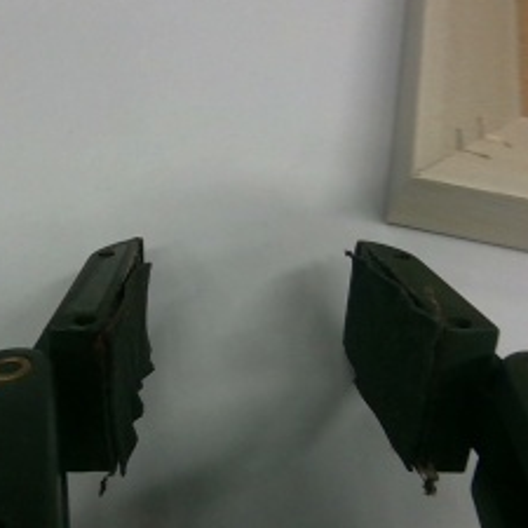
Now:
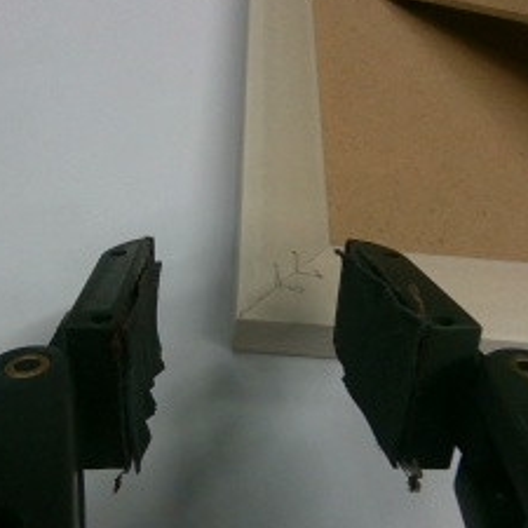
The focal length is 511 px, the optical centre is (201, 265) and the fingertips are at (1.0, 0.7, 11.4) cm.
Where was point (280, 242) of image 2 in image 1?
[464, 108]
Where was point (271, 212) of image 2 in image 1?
[454, 77]
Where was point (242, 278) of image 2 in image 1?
[420, 137]
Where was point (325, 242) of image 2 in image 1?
[515, 112]
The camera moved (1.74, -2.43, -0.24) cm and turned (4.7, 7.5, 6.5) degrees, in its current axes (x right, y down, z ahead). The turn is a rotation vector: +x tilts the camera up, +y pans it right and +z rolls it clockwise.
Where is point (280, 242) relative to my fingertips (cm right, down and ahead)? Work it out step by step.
Same point in image 1: (464, 108)
Lens distortion: small
Corrected for the turn = (464, 108) rotated by (-4.7, -7.5, -6.5) degrees = (364, 137)
Parallax in y = 137 - 242 = -105 px
Pixels from centre = 137 - 265 = -128 px
Depth = (focal length × move down - pixels from centre × move ahead) / parallax = (511 × (-2.43) - (-128) × (-0.24)) / (-105) = (-1241.73 - 30.72) / (-105) = -1272.45 / (-105) = 12.1 cm
Right of the camera = (x - centre x) × depth / focal length = (280 - 201) × 12.1 / 511 = 1.9 cm
Down from the camera = (y - centre y) × depth / focal length = (242 - 265) × 12.1 / 511 = -0.5 cm
From the fingertips = (right, down, depth) - fingertips = (1.9, -0.5, 12.1) - (1.0, 0.7, 11.4) = (0.9, -1.2, 0.7) cm
Between the fingers? maybe
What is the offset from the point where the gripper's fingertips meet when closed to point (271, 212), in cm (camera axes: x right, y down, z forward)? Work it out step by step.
Same point in image 1: (454, 77)
Lens distortion: small
Corrected for the turn = (454, 77) rotated by (-4.7, -7.5, -6.5) degrees = (352, 110)
Parallax in y = 110 - 212 = -102 px
Pixels from centre = 110 - 265 = -155 px
Depth = (focal length × move down - pixels from centre × move ahead) / parallax = (511 × (-2.43) - (-155) × (-0.24)) / (-102) = (-1241.73 - 37.2) / (-102) = -1278.93 / (-102) = 12.5 cm
Right of the camera = (x - centre x) × depth / focal length = (271 - 201) × 12.5 / 511 = 1.7 cm
Down from the camera = (y - centre y) × depth / focal length = (212 - 265) × 12.5 / 511 = -1.3 cm
From the fingertips = (right, down, depth) - fingertips = (1.7, -1.3, 12.5) - (1.0, 0.7, 11.4) = (0.7, -2.0, 1.1) cm
Between the fingers? no
